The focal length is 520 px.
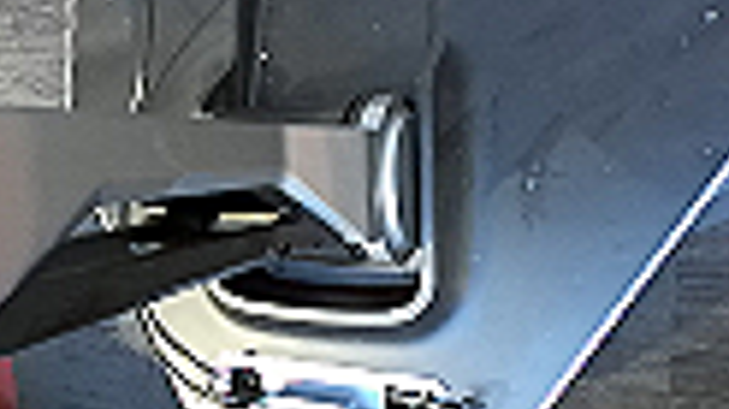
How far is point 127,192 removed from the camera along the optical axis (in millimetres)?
184

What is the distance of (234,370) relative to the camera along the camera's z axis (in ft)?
1.58

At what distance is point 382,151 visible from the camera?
0.35m

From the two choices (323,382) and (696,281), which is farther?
(696,281)

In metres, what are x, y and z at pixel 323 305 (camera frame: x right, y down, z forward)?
(-0.036, 0.086, 0.438)

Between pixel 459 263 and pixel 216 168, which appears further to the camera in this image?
pixel 459 263

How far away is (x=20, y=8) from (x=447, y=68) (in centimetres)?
93.3

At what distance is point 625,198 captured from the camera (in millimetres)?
368

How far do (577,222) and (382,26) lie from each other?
23.8cm

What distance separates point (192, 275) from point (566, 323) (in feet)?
0.90

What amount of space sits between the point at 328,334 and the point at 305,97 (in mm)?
220

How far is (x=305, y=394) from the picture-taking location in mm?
454

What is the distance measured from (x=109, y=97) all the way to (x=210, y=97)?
15.4 centimetres

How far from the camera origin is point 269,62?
0.51m

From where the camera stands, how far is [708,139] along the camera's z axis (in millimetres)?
352

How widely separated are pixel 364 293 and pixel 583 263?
0.18 metres

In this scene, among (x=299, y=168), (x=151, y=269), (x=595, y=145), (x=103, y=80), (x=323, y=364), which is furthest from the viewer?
(x=103, y=80)

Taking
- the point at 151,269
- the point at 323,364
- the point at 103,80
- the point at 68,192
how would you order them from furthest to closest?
the point at 103,80 > the point at 323,364 > the point at 151,269 > the point at 68,192

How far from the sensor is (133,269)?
19.9 cm

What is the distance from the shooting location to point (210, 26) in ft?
1.66

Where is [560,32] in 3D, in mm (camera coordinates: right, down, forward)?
(142, -124, 388)

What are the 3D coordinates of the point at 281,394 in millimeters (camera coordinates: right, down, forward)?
(-76, 174, 463)

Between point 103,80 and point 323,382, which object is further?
point 103,80
